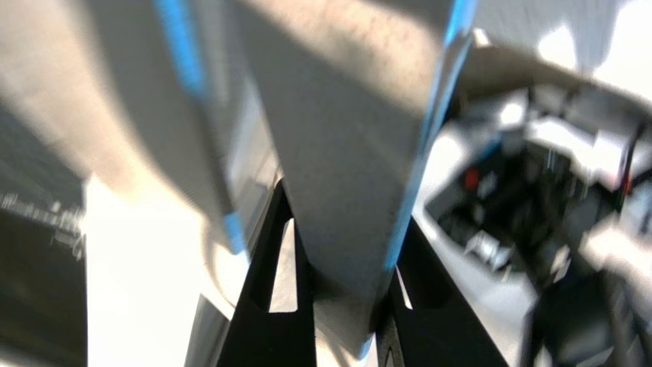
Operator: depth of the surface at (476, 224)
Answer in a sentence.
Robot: In this image, the depth of the surface at (476, 224) is roughly 975 millimeters.
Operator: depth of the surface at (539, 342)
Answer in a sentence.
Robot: In this image, the depth of the surface at (539, 342) is roughly 726 millimeters.
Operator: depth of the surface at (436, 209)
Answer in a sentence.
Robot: In this image, the depth of the surface at (436, 209) is roughly 933 millimeters.
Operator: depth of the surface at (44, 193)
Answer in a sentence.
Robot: In this image, the depth of the surface at (44, 193) is roughly 643 millimeters.
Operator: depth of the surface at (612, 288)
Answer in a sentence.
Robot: In this image, the depth of the surface at (612, 288) is roughly 658 millimeters.
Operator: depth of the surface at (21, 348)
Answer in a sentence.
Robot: In this image, the depth of the surface at (21, 348) is roughly 505 millimeters.
